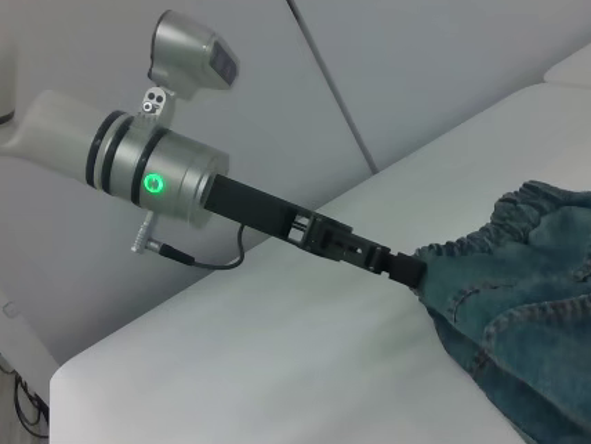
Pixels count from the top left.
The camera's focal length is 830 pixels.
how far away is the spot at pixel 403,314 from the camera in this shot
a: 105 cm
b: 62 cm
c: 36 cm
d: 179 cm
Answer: b: 62 cm
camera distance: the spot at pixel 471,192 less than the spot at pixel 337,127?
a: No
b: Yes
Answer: b: Yes
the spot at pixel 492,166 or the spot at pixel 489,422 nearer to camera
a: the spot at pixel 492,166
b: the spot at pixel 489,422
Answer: b: the spot at pixel 489,422
